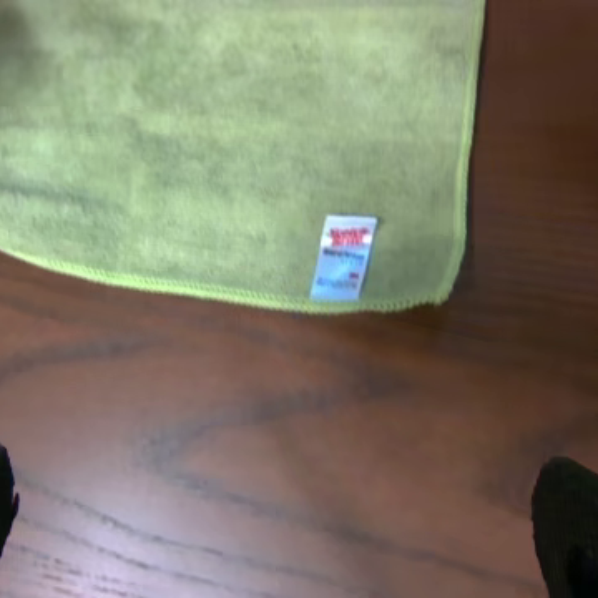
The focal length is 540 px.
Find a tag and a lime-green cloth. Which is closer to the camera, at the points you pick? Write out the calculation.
Tag: pixel (348, 233), depth: about 22.5 cm
Lime-green cloth: pixel (140, 135), depth: about 24.8 cm
Compare the depths: 22.5 < 24.8
Answer: tag
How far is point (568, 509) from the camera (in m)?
0.084
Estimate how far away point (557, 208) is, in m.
0.221
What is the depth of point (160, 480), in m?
0.223
